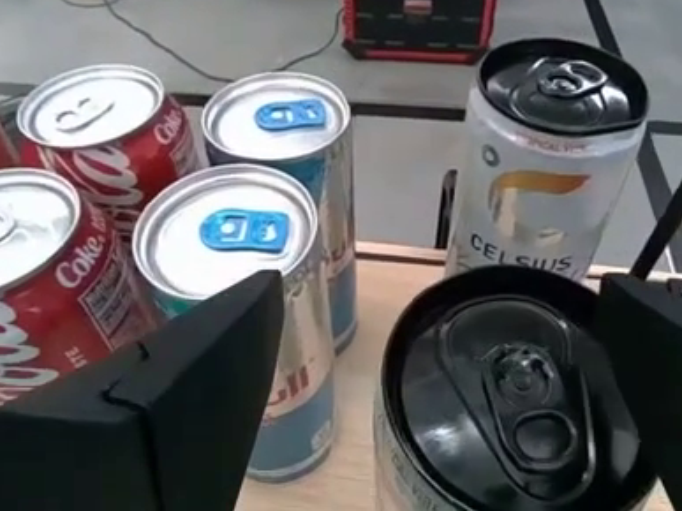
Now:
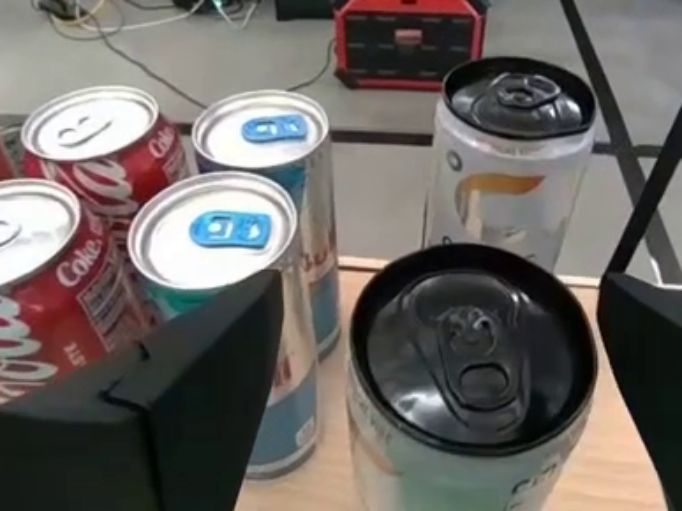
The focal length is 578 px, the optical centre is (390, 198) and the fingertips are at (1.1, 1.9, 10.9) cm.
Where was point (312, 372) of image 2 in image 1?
[330, 373]
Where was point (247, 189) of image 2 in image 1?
[262, 184]
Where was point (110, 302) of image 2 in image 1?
[114, 302]
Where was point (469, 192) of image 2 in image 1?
[504, 189]
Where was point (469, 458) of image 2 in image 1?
out of view
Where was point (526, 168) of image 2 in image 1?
[569, 166]
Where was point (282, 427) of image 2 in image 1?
[296, 433]
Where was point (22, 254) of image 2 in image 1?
[17, 252]
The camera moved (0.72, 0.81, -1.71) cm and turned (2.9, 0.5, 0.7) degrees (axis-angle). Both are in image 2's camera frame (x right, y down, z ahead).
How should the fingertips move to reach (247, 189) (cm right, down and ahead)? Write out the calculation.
Match in image 1: (262, 184)
Lens distortion: small
With the camera's turn undone = (262, 184) rotated by (-2.9, -0.5, -0.7) degrees = (257, 215)
Disparity in y = 215 - 189 = 26 px
Pixels from centre = 215 - 198 = 17 px
Depth = (focal length × move down - pixels from centre × move ahead) / disparity = (578 × 0.81 - 17 × (-1.71)) / 26 = (468.18 - (-29.07)) / 26 = 497.25 / 26 = 19.1 cm
Right of the camera = (x - centre x) × depth / focal length = (247 - 390) × 19.1 / 578 = -4.7 cm
Down from the camera = (y - centre y) × depth / focal length = (189 - 198) × 19.1 / 578 = -0.3 cm
From the fingertips = (right, down, depth) - fingertips = (-4.7, -0.3, 19.1) - (1.1, 1.9, 10.9) = (-5.8, -2.2, 8.2) cm
Between the fingers? no
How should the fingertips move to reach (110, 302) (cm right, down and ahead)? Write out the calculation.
Match in image 1: (114, 302)
Lens distortion: small
With the camera's turn undone = (114, 302) rotated by (-2.9, -0.5, -0.7) degrees = (106, 336)
Disparity in y = 336 - 302 = 34 px
Pixels from centre = 336 - 198 = 138 px
Depth = (focal length × move down - pixels from centre × move ahead) / disparity = (578 × 0.81 - 138 × (-1.71)) / 34 = (468.18 - (-235.98)) / 34 = 704.16 / 34 = 20.7 cm
Right of the camera ≈ -10.2 cm
Down from the camera ≈ 3.8 cm
From the fingertips = (right, down, depth) - fingertips = (-10.2, 3.8, 20.7) - (1.1, 1.9, 10.9) = (-11.3, 1.9, 9.8) cm
Between the fingers? no
